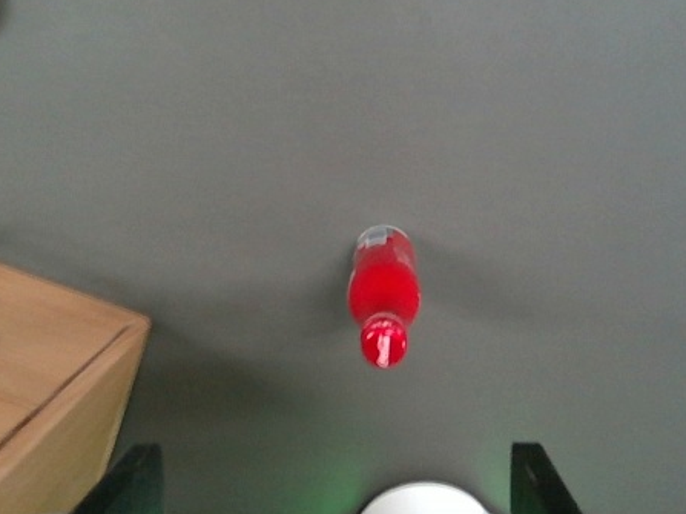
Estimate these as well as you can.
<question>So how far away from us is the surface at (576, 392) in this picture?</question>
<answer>55.0 cm</answer>
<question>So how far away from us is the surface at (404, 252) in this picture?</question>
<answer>45.8 cm</answer>
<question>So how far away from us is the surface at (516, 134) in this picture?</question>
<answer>48.1 cm</answer>
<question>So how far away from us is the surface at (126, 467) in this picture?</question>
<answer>12.9 cm</answer>
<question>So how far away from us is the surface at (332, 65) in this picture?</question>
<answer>47.2 cm</answer>
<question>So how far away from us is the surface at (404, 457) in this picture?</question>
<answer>58.0 cm</answer>
